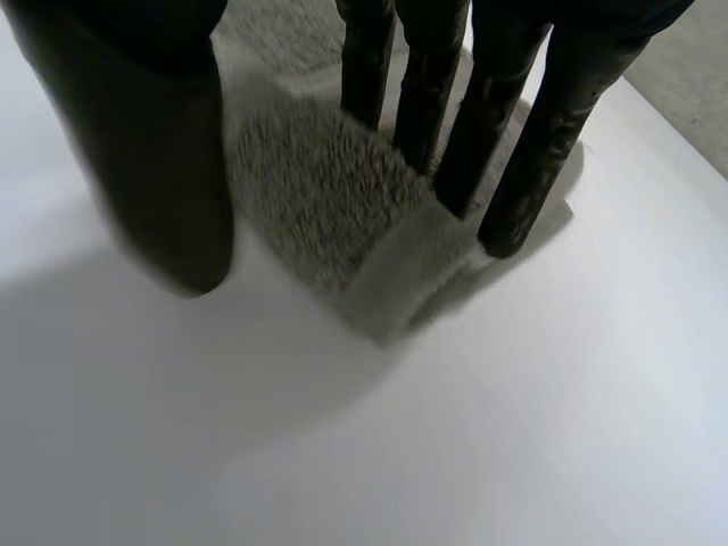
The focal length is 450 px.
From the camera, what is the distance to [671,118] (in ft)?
1.71

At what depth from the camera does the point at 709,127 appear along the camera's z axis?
19.85 inches

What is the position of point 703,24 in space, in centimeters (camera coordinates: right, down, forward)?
(36.6, -26.1, 47.5)

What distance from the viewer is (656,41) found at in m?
0.50

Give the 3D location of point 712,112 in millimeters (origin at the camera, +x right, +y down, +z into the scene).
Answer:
(395, -176, 498)

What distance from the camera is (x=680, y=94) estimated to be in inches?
20.02

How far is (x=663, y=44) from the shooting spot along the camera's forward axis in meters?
0.50

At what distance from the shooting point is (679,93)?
509 mm

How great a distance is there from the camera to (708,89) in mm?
493

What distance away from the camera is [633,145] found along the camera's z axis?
416 mm

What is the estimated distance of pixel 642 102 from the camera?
503 mm
